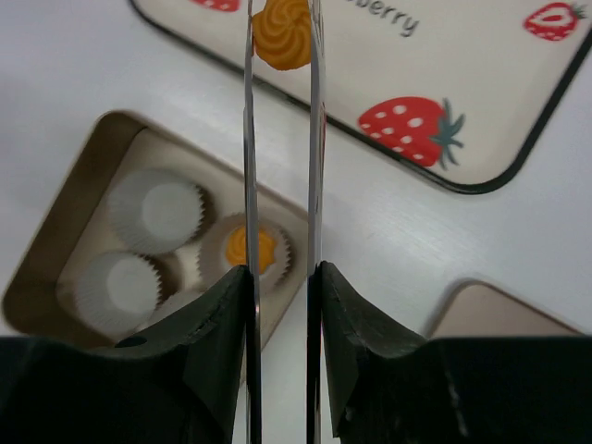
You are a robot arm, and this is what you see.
How far does the square metal tin at pixel (65, 250) sit from the empty paper cup at pixel (157, 208), in cm?
Answer:
9 centimeters
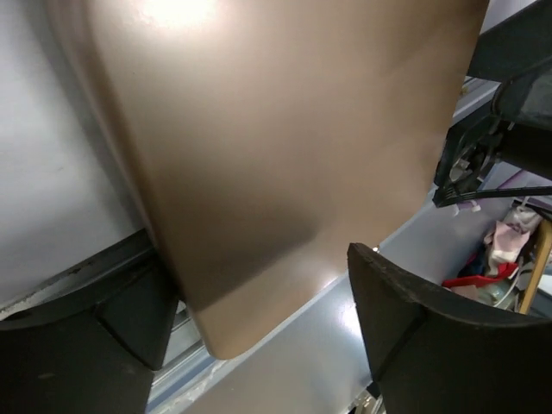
How far does the bronze lid at pixel (285, 155) sit from pixel (360, 354), in cm?
Answer:
36 centimeters
